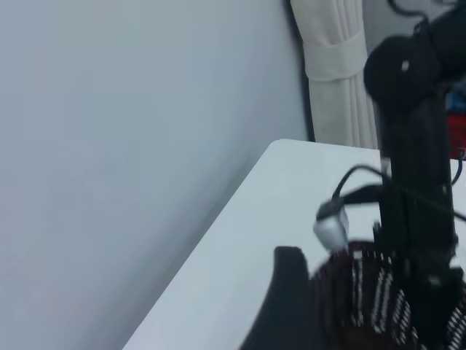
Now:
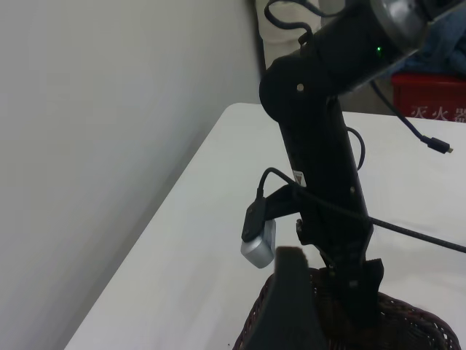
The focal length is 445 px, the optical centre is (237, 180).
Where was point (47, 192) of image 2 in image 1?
[102, 216]
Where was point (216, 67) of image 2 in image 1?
[264, 101]
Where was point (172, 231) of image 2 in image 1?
[216, 260]
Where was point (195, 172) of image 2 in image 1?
[240, 202]
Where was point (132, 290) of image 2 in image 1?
[175, 316]
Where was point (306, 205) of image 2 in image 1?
moved
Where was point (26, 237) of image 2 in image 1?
[79, 258]
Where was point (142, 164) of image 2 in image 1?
[189, 192]
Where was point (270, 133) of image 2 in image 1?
[316, 167]
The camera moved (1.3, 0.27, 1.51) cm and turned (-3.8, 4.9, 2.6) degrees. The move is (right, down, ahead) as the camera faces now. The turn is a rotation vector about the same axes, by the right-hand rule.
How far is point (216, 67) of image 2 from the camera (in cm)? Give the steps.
Match in image 1: (264, 101)
Lens distortion: small
Without the rotation = (264, 101) rotated by (3.8, -4.9, -2.6) degrees = (222, 70)
Disparity in x = 222 − 216 = 6 px, too small to triangulate
Depth by eye ≈ 109.2 cm
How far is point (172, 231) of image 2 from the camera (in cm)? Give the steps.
Match in image 1: (216, 260)
Lens distortion: small
Without the rotation = (216, 260) rotated by (3.8, -4.9, -2.6) degrees = (181, 232)
Disparity in x = 181 − 172 = 9 px, too small to triangulate
Depth by eye ≈ 77.3 cm
